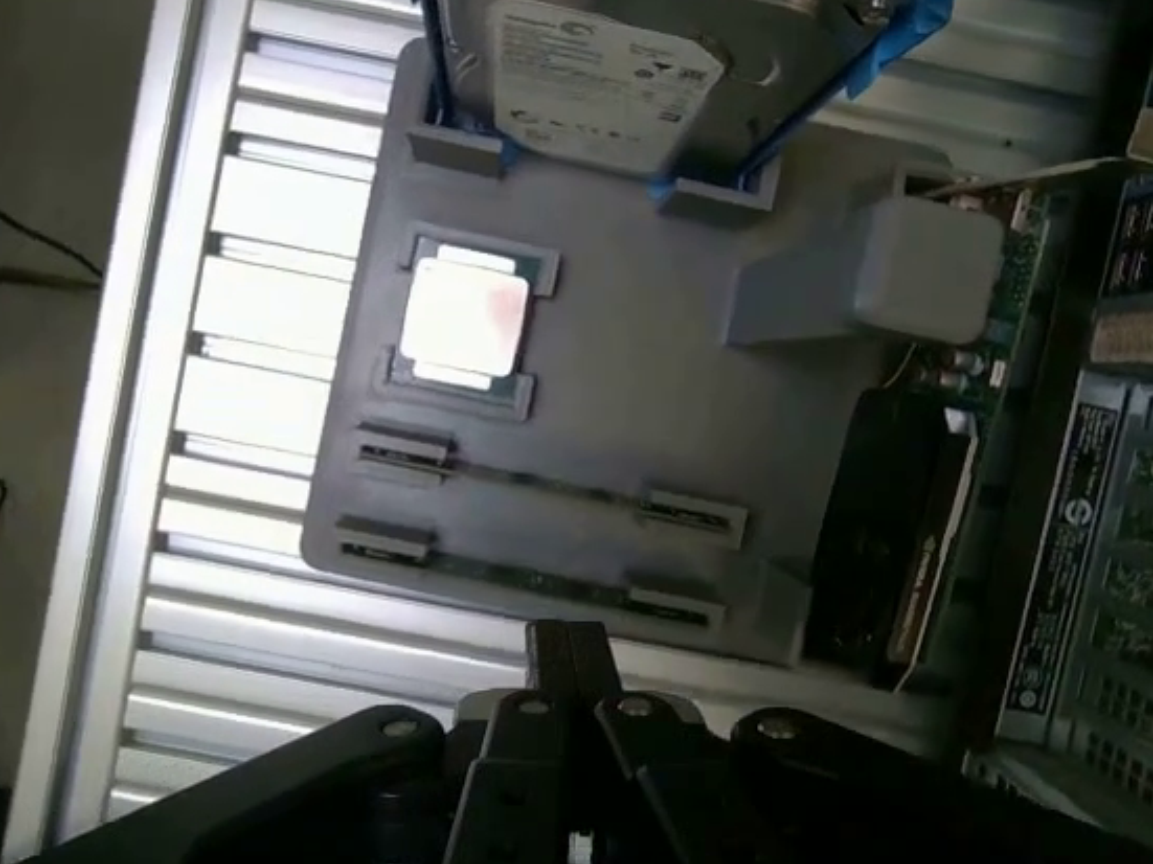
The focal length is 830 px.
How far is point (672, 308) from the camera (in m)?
0.314
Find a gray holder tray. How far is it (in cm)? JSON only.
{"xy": [672, 348], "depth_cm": 31.4}
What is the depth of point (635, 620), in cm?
30.8
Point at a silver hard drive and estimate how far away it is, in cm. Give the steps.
Pixel: (641, 61)
Endpoints: (440, 16), (842, 75)
Size in the image = √((842 - 440)² + (75 - 16)²) = 406 px
Physical size ≈ 10.0 cm
Depth = focal length × physical size / size in the image = 830 × 10.0 / 406 = 20.4 cm
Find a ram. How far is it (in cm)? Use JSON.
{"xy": [515, 578], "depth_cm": 31.5}
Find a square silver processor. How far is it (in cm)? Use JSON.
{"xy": [465, 319], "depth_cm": 30.1}
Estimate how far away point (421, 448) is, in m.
0.292
